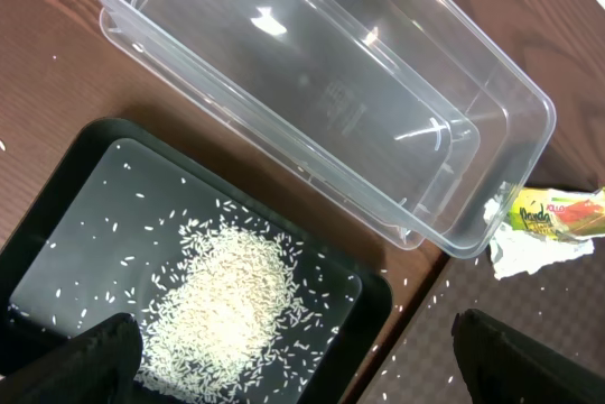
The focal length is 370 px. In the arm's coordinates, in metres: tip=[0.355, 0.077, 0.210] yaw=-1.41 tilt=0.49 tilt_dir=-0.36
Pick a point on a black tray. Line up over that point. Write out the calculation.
Black tray: at (63, 253)
Going straight down, the gripper lands at: (225, 234)
Gap right in the picture ≈ -0.121 m
Gap up in the picture ≈ -0.012 m
Picture right, in the arm's axes = (cos(yaw), sin(yaw)) = (cos(-1.41), sin(-1.41)) = (0.160, -0.987)
Picture up, in the arm's axes = (-sin(yaw), cos(yaw)) = (0.987, 0.160)
Move = gap right · picture right + gap up · picture up = -0.121 · (0.160, -0.987) + (-0.012) · (0.987, 0.160) = (-0.031, 0.118) m
Goal = tip + move = (0.355, 0.077) + (-0.031, 0.118) = (0.324, 0.195) m
Distance to move = √((-0.031)² + 0.118²) = 0.122 m
Lined up before moving (within 0.02 m)? 0.122 ≥ 0.02, so no
